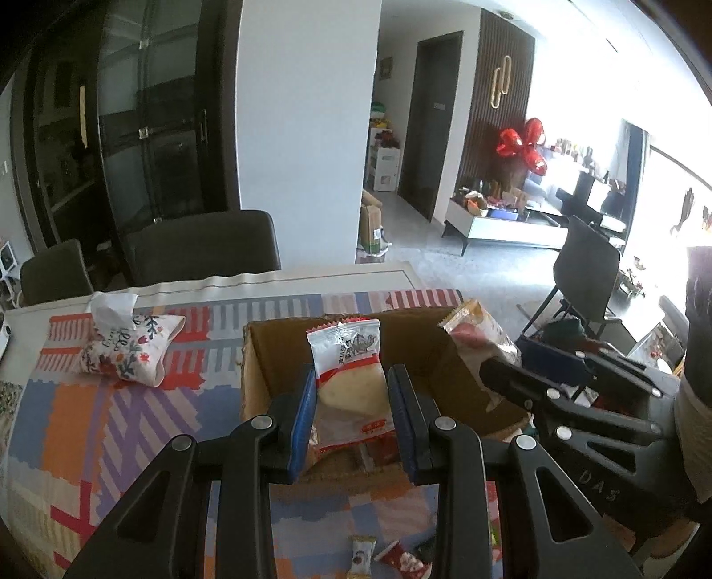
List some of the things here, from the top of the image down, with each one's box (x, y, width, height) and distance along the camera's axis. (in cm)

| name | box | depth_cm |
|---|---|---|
| red balloon | [523, 118, 22, 28] | 175.2 |
| red balloon | [496, 128, 27, 29] | 178.6 |
| red balloon | [522, 147, 26, 29] | 174.5 |
| brown cardboard box | [502, 187, 27, 26] | 205.9 |
| brown cardboard box | [359, 204, 23, 49] | 144.0 |
| dark gray chair | [134, 210, 147, 76] | 54.9 |
| brown cardboard box | [242, 308, 285, 191] | 27.0 |
| red snack packet | [365, 432, 35, 35] | 28.6 |

